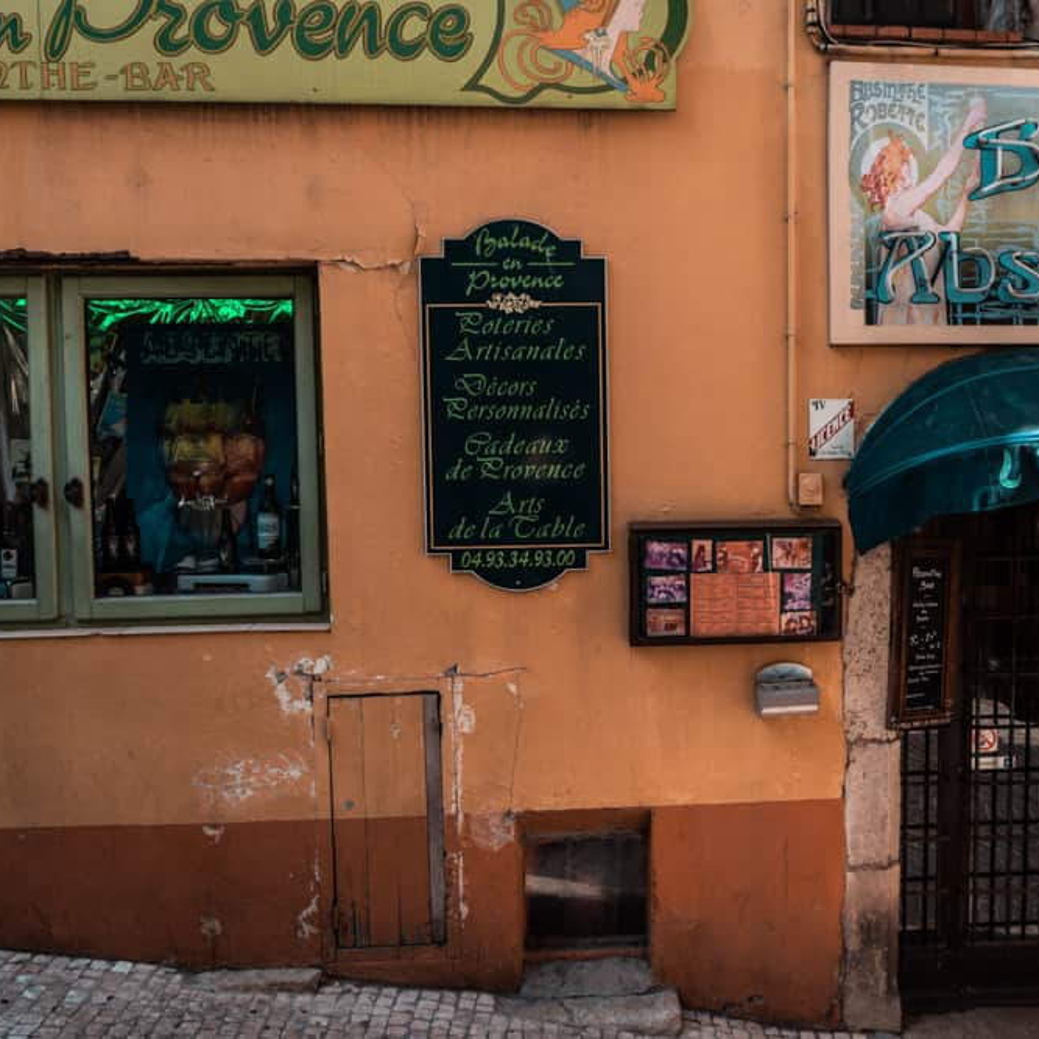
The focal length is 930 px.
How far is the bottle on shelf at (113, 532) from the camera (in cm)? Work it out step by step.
Edge pixels: (115, 496), (112, 568)
Physical span ≈ 36.3 cm
Span in the image = sqrt((115 - 112)^2 + (568 - 496)^2) = 72 px
Distance from the camera = focal length * physical span / span in the image = 930 * 36.3 / 72 = 468.9 cm
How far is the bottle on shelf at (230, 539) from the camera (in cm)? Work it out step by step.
Edge pixels: (234, 500), (228, 573)
Physical span ≈ 37.8 cm
Span in the image = sqrt((234 - 228)^2 + (573 - 500)^2) = 73 px
Distance from the camera = focal length * physical span / span in the image = 930 * 37.8 / 73 = 481.6 cm
